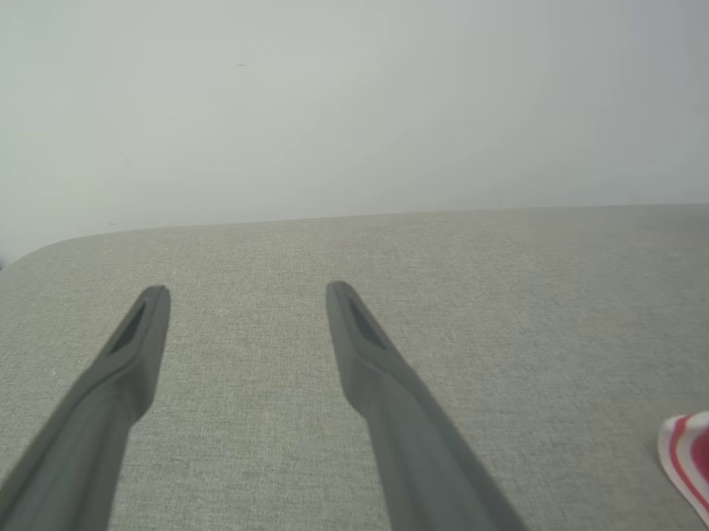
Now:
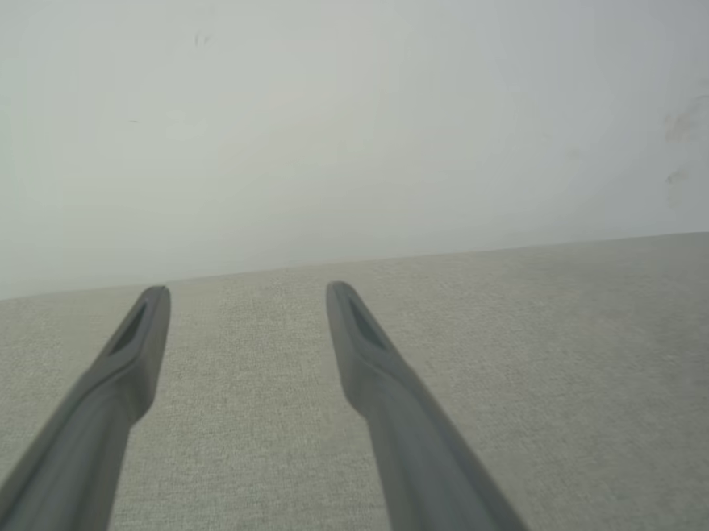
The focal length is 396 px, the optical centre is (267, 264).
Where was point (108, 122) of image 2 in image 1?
[218, 66]
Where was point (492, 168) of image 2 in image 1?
[620, 119]
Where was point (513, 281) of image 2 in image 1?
[643, 232]
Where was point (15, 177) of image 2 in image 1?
[130, 120]
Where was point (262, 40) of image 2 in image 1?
out of view
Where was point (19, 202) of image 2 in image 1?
[132, 145]
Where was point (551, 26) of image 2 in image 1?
out of view
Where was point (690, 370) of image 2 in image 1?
out of view
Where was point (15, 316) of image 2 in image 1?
[140, 242]
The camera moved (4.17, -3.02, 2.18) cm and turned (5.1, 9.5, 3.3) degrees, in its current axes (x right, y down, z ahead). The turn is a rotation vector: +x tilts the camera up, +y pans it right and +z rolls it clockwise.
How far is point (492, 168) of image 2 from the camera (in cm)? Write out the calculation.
In image 1: (620, 119)
Lens distortion: too large to triangulate
Depth ~ 59.9 cm
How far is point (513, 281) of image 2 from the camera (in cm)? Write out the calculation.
In image 1: (643, 232)
Lens distortion: too large to triangulate
Depth ~ 37.6 cm
